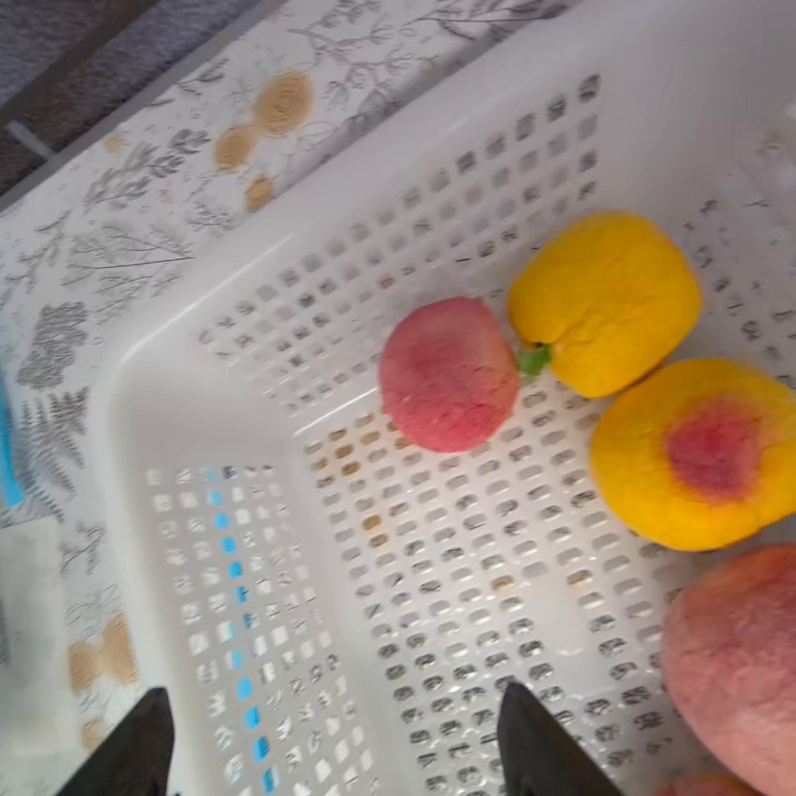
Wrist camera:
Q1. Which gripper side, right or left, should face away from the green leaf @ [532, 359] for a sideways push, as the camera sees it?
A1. left

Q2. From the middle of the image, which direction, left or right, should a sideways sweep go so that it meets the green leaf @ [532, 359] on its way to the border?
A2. right

